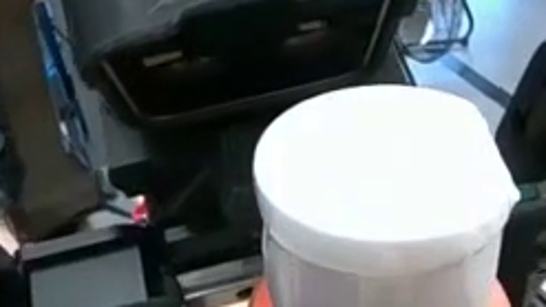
I need the width of the white cap near (383, 184). Use a full sentence.
Answer: Measured across, the white cap near (383, 184) comes to 2.6 centimetres.
